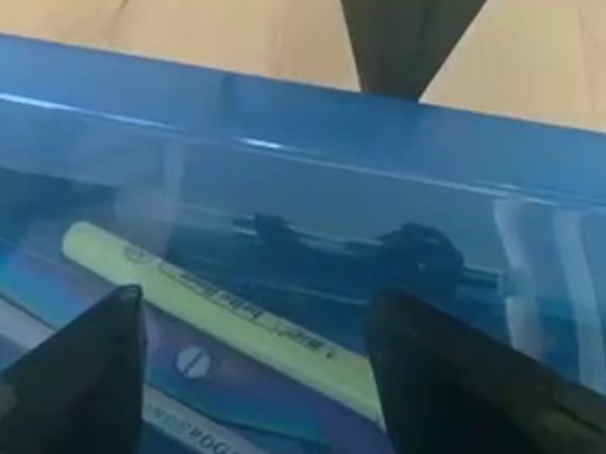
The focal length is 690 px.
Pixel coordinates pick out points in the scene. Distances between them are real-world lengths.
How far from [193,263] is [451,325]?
0.210 ft

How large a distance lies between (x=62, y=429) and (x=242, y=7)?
0.162 m

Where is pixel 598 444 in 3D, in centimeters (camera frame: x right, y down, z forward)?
(2.6, 1.9, 6.6)

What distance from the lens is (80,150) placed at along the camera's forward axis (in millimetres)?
147

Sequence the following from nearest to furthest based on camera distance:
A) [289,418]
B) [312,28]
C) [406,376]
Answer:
[406,376] → [289,418] → [312,28]

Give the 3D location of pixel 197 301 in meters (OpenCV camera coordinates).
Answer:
(-0.022, 0.015, 0.140)

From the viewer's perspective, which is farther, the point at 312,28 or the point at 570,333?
the point at 312,28

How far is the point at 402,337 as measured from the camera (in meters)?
0.095

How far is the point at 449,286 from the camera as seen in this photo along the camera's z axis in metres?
0.150

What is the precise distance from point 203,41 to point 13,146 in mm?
69

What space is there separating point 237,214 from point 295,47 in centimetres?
6.8

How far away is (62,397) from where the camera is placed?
2.64 inches

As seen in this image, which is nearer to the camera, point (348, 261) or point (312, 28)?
point (348, 261)

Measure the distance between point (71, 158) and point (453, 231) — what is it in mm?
84

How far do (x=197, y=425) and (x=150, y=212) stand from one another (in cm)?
4.6

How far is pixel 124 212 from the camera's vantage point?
14.5cm

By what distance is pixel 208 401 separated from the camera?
0.132 metres

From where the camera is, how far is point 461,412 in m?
0.081

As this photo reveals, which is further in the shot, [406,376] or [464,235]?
[464,235]

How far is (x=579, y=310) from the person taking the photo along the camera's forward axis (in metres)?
0.152

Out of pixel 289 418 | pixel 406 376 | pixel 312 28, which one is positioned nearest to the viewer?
pixel 406 376

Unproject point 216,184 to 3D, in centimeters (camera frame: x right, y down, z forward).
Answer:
(-1.9, -0.9, 14.9)

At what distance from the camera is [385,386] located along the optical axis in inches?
4.05
